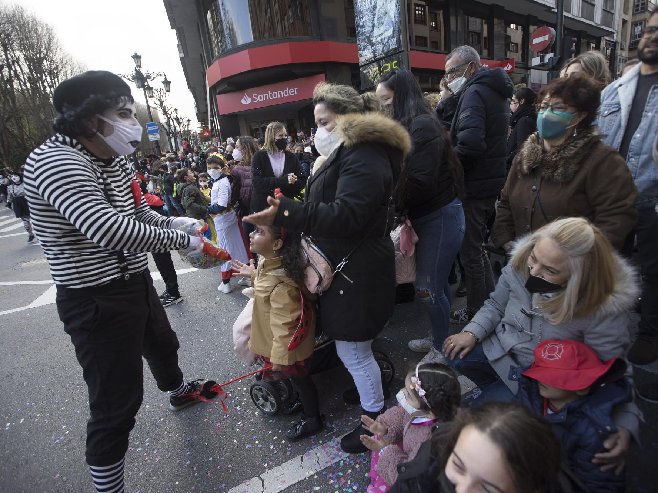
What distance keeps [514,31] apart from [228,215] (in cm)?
2624

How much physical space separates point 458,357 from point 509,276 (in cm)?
56

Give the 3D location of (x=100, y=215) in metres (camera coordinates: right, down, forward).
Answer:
(-1.06, -0.15, 1.60)

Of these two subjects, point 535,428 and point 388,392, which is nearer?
point 535,428

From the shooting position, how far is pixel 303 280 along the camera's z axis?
6.19ft

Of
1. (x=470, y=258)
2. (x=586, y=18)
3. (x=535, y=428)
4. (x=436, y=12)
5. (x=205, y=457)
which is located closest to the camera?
(x=535, y=428)

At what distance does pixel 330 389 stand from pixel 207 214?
3507 mm

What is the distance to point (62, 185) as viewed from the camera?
61.5 inches

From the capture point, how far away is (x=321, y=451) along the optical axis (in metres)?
2.15

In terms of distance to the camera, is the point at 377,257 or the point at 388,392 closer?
the point at 377,257

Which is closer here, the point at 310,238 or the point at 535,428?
the point at 535,428

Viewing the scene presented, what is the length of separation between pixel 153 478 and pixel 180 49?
4181 cm

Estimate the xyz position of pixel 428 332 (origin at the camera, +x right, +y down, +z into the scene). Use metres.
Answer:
(0.95, 0.82, 3.24)

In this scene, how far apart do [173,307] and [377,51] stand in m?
5.14

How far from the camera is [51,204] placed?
1603 mm

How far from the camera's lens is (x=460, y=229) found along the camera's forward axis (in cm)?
244

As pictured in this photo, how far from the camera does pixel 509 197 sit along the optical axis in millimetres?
2425

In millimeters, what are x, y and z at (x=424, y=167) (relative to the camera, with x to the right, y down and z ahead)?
(624, -519, 2220)

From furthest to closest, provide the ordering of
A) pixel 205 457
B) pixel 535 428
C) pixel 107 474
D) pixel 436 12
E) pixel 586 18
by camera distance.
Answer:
pixel 586 18 > pixel 436 12 > pixel 205 457 > pixel 107 474 > pixel 535 428

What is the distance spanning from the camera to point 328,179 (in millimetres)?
1753

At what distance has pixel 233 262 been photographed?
2373 millimetres

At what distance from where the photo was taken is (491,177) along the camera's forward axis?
2.91 metres

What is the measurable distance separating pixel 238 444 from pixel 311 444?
0.50 m
